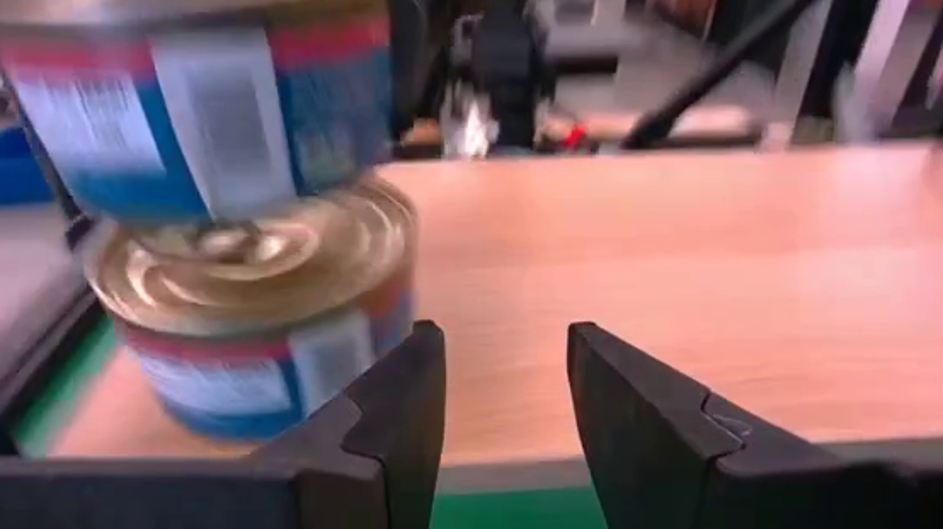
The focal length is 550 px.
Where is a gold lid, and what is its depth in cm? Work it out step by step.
Pixel: (225, 279)
Edges: (101, 298), (415, 235)
Apparent span = sqrt((415 - 101)**2 + (298 - 235)**2) = 320 px
Real span ~ 7.4 cm
Depth = focal length * real span / apparent span = 550 * 7.4 / 320 = 12.7 cm
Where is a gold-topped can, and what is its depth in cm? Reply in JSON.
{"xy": [259, 305], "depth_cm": 12.3}
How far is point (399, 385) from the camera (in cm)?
7.6
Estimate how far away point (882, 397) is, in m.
0.158
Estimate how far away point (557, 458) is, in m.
0.142
